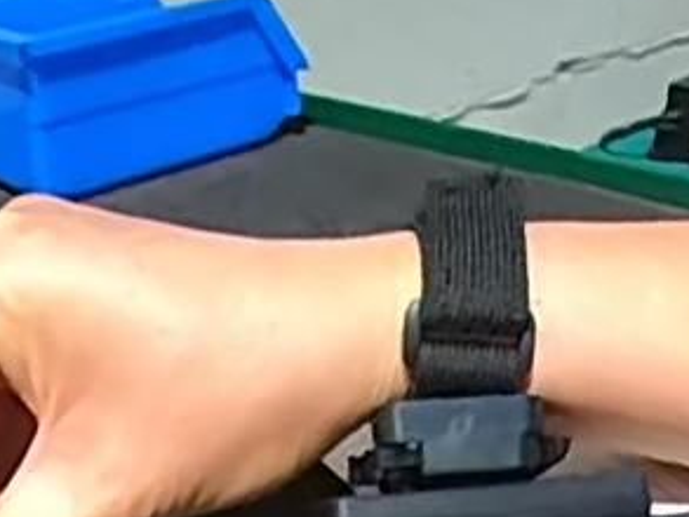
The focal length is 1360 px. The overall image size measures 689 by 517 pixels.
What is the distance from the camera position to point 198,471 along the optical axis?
28.0 centimetres

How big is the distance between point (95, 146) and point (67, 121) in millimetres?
18

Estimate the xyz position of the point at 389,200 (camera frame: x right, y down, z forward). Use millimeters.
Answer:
(19, -25, 580)

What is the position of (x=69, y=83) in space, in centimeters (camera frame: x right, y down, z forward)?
(-10.8, -6.9, 55.3)

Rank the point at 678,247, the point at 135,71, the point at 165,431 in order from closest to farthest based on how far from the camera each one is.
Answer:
the point at 165,431, the point at 678,247, the point at 135,71

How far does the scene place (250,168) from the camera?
616 mm

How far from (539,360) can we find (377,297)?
3.7cm

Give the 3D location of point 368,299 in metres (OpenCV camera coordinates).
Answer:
(0.005, 0.009, 0.288)

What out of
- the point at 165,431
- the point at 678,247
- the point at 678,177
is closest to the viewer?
the point at 165,431

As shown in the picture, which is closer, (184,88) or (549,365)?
(549,365)

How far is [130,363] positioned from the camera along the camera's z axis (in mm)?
275

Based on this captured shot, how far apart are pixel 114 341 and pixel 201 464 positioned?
31mm

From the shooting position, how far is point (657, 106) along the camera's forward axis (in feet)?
3.524

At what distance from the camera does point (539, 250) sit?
0.979ft

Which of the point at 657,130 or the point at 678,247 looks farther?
the point at 657,130

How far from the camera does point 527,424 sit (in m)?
0.280

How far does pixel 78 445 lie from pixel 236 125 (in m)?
0.360

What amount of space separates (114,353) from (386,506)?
2.46 inches

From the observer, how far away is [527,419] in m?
0.280

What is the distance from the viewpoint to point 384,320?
28.7 cm

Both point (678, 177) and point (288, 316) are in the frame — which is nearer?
point (288, 316)

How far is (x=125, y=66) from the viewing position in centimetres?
56.8
